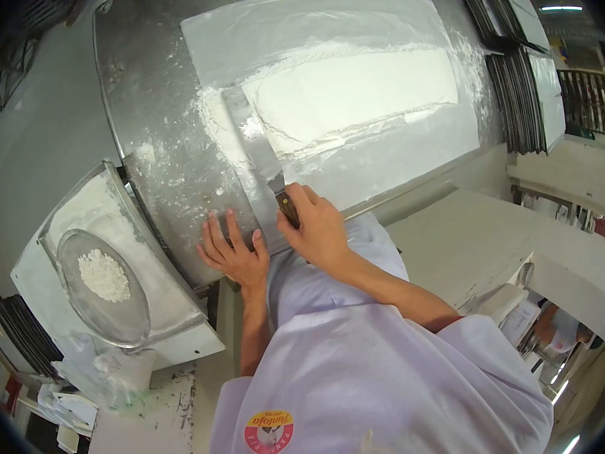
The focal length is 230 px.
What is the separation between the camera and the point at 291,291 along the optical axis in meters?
0.42

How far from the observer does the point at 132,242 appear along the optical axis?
32.9 centimetres

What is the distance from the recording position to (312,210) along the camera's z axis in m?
0.29

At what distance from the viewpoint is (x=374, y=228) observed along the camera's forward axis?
1.900 ft

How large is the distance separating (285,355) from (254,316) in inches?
5.18

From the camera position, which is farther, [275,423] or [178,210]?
[178,210]

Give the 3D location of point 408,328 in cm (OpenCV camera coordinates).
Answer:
(13.0, 12.7, 24.6)

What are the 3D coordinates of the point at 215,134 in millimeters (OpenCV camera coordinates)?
(-139, -146, 331)

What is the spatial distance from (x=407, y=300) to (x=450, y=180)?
1259 mm

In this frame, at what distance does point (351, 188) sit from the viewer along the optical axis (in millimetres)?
423

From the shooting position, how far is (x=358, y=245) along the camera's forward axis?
49.7cm

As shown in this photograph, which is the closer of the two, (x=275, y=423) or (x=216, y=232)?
(x=275, y=423)

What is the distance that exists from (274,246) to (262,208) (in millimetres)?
76

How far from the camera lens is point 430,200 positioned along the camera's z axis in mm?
1373

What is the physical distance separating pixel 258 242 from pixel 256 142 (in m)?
0.16

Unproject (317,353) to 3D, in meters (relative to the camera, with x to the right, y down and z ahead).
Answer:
(0.018, 0.158, 0.257)

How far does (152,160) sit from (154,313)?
0.958ft

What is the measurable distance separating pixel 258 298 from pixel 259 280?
34 mm

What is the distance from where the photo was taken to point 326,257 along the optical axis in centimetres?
30.3

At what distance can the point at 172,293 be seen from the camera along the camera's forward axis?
1.223 ft
